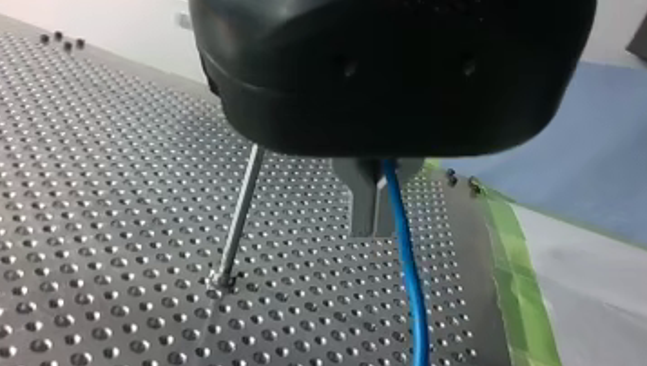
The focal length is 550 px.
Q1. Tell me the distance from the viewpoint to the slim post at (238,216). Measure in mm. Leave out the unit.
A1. 330

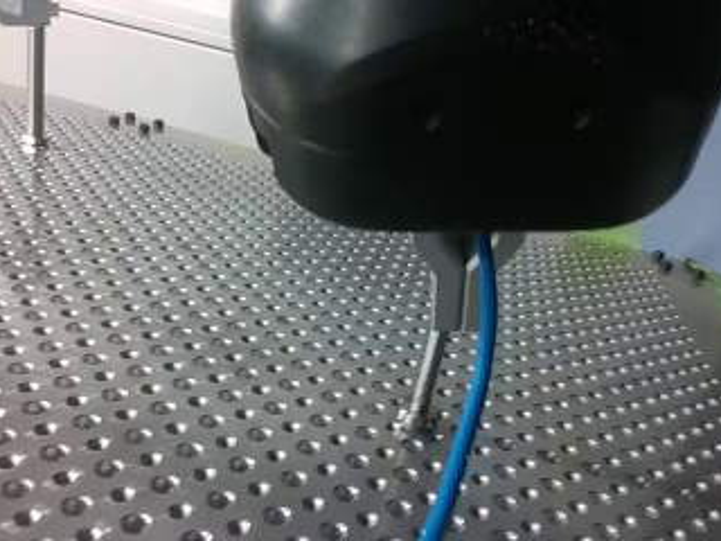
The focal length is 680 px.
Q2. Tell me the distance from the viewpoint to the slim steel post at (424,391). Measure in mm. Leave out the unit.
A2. 293

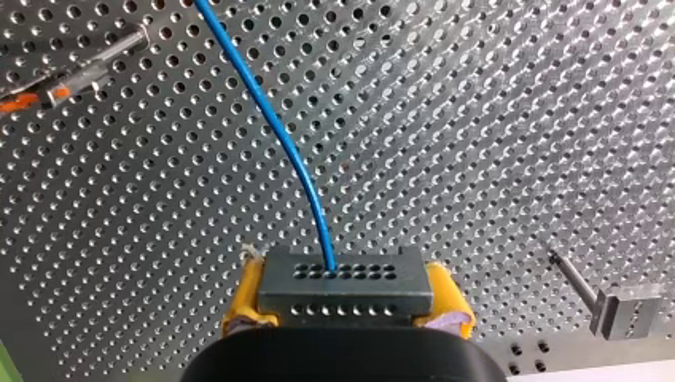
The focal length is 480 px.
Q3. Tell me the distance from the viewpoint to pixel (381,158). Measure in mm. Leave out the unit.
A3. 403

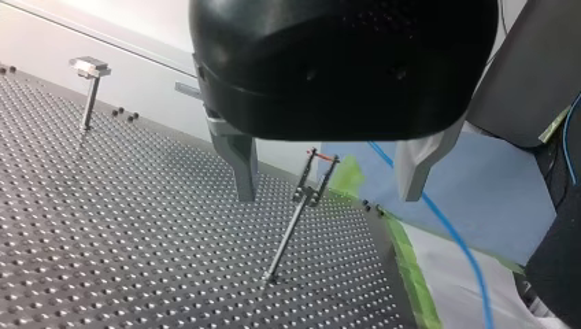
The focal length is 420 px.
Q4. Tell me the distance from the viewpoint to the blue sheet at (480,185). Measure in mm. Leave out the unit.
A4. 1158

